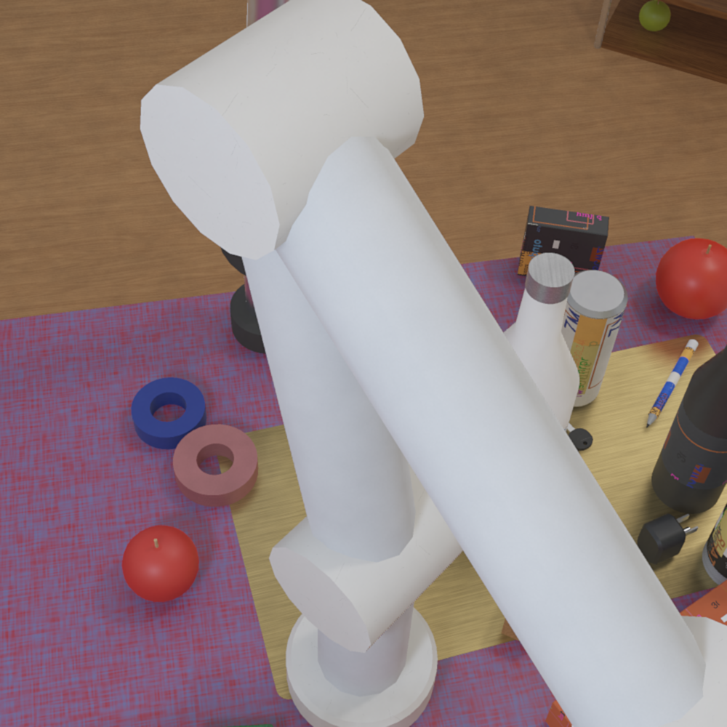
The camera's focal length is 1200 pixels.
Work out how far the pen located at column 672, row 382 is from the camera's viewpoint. The pen located at column 672, row 382 sits about 109.6 cm away.
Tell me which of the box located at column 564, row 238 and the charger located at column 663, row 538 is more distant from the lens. Probably the box.
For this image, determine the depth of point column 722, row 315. It's roughly 115.9 cm from the lens.
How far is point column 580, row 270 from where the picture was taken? Roughly 116.1 cm.
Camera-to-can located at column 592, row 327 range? 99.2 cm or so.
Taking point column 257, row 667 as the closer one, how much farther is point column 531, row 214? Close to 20.3 cm.
